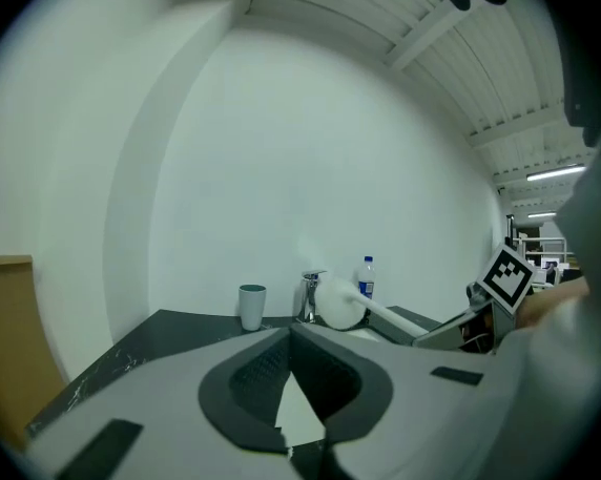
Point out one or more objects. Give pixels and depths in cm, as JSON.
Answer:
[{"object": "brush", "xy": [342, 305], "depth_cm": 32.6}]

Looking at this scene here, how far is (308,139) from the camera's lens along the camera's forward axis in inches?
24.64

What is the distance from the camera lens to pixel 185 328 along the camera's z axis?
1.292ft

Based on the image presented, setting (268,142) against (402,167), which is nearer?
(268,142)

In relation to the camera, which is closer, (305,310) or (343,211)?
(305,310)

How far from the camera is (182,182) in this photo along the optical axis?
46.3 cm

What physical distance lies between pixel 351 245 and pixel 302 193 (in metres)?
0.302

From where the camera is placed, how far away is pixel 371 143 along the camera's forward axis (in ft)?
2.438

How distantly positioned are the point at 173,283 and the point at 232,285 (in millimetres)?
211

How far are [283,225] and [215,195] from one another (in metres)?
0.263

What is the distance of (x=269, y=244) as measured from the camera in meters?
0.563

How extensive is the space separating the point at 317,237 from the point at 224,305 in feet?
1.429

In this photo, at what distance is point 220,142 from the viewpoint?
50.9cm

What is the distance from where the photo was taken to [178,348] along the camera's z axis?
29.5 centimetres

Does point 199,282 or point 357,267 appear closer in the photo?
point 199,282

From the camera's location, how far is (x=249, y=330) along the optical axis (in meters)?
0.459

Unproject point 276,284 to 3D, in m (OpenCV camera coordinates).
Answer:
(-0.087, 0.164, 0.568)

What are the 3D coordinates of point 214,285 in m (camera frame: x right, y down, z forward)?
(-0.298, 0.157, 0.497)
